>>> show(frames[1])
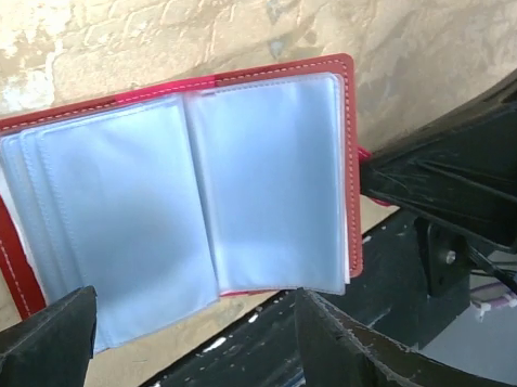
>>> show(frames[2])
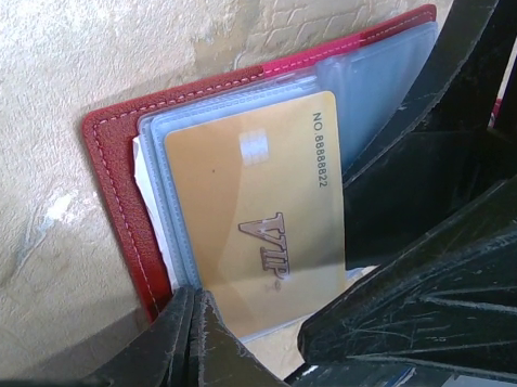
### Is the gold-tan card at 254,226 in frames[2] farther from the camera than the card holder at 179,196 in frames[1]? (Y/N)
N

